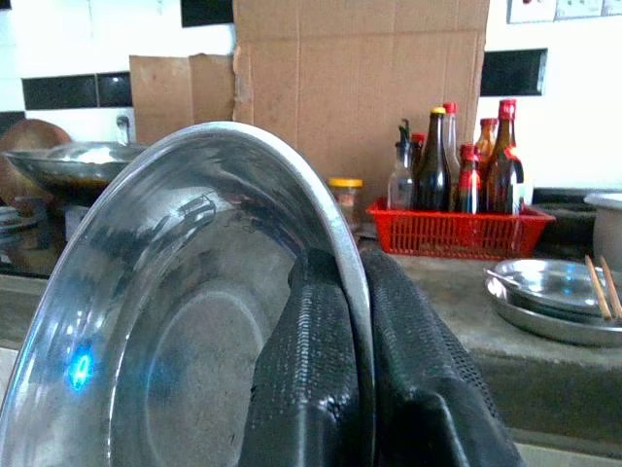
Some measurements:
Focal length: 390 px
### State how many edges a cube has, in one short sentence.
A cube has twelve edges.

### what is distance of the spot at pixel (298, 261) to the camera
(Unit: millimetres)
85

### Which of the two, the bowl seen at (166, 361) or the spot at pixel (552, 277), is further from the camera?
spot at pixel (552, 277)

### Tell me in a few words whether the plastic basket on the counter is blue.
No, it's red.

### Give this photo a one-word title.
Kitchen

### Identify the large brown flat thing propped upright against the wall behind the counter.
It is a sheet of cardboard.

